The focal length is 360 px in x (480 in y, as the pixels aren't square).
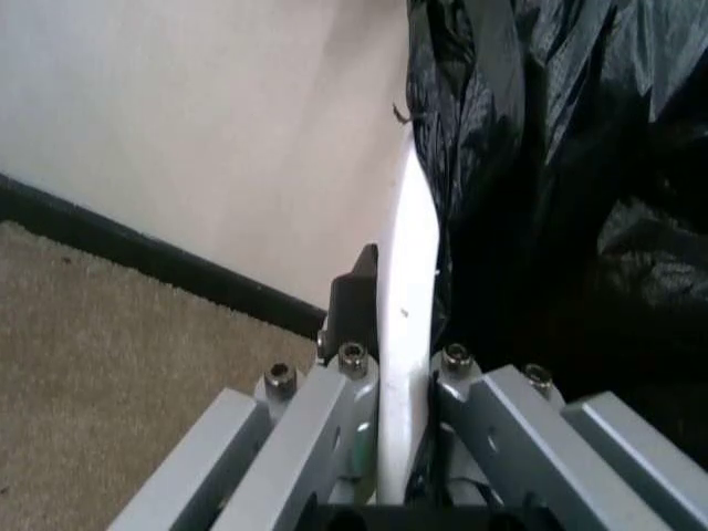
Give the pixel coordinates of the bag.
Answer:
(552, 167)

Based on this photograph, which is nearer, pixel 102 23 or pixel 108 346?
pixel 102 23

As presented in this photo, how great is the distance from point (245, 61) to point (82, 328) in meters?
0.289

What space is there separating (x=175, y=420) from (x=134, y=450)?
0.047 meters

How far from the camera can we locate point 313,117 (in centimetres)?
37.1

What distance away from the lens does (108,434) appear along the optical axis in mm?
370

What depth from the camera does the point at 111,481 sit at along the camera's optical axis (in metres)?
0.353

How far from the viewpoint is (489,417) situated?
0.241ft

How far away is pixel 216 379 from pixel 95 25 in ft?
1.023

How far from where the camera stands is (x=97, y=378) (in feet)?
1.271

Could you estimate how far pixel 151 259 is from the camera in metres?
0.455

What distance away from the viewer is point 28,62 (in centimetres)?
31.5

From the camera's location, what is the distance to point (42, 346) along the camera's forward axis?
0.372m

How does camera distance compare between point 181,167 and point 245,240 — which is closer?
point 181,167

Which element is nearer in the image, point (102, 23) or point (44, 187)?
point (102, 23)

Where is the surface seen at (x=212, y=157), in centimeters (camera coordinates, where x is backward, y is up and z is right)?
(-38.7, 9.1, -14.9)

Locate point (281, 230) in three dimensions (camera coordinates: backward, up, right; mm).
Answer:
(-456, 37, -88)

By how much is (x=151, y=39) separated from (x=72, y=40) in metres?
0.065
